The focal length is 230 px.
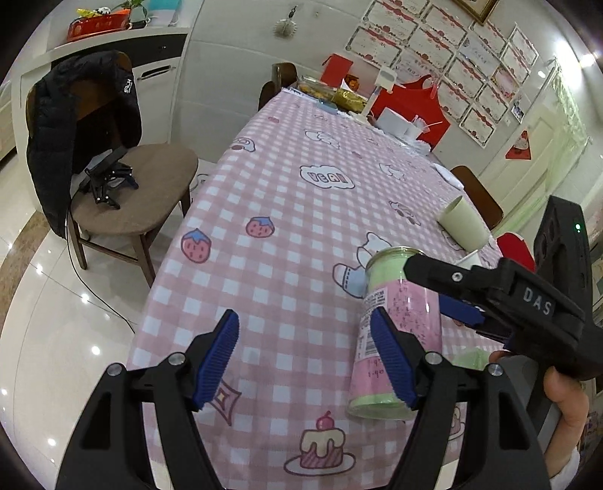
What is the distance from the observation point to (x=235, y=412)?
0.116 metres

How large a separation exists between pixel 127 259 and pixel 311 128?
0.681m

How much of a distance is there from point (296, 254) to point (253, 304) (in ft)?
0.226

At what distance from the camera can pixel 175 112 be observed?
1.091 metres

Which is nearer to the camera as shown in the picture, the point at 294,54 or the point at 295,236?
the point at 295,236

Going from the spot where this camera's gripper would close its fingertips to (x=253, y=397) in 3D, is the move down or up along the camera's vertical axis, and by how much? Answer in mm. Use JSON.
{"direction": "down", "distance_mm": 60}

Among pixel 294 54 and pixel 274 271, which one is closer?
pixel 274 271

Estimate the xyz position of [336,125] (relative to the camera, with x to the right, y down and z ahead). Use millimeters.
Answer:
(88, -335, 549)

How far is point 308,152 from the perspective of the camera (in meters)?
0.368

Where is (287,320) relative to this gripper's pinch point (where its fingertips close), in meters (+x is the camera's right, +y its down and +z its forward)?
(-0.012, 0.018, 0.043)

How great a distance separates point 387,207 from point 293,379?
1.002 ft

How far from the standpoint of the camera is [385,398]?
0.383 feet

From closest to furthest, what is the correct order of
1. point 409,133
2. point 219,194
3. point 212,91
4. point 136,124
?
point 219,194 < point 136,124 < point 409,133 < point 212,91

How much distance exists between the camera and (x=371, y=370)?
0.445ft

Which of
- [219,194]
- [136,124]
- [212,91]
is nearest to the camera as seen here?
[219,194]

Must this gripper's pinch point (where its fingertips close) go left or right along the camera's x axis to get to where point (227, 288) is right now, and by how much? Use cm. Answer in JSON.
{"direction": "left", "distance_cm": 5.7}

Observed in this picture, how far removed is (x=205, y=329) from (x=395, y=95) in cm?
117.6

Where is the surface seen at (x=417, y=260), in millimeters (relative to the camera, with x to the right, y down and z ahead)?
(71, 5, 133)

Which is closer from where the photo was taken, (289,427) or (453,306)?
(289,427)

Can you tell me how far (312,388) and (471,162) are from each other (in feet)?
5.694

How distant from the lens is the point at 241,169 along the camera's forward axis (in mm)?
262

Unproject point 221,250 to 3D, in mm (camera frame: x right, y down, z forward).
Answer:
(-69, -1, 187)

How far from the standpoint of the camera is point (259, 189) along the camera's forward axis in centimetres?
25.5

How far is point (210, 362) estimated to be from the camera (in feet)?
0.250

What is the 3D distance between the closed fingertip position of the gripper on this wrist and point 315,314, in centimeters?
5.9

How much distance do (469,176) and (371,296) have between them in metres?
1.182

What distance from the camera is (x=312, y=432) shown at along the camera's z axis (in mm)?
124
